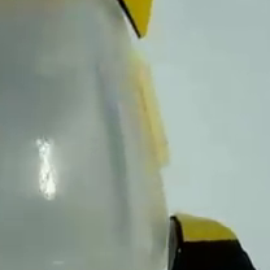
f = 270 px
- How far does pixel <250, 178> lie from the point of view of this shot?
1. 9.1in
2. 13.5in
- 1. 9.1in
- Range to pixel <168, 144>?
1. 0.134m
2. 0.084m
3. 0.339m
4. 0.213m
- 4. 0.213m
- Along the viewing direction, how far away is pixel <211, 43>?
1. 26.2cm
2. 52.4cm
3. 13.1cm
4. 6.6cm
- 1. 26.2cm
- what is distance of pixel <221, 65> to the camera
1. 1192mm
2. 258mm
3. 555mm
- 2. 258mm
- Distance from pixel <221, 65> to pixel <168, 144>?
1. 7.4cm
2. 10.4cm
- 2. 10.4cm
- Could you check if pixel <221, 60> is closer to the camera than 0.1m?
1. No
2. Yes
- 1. No
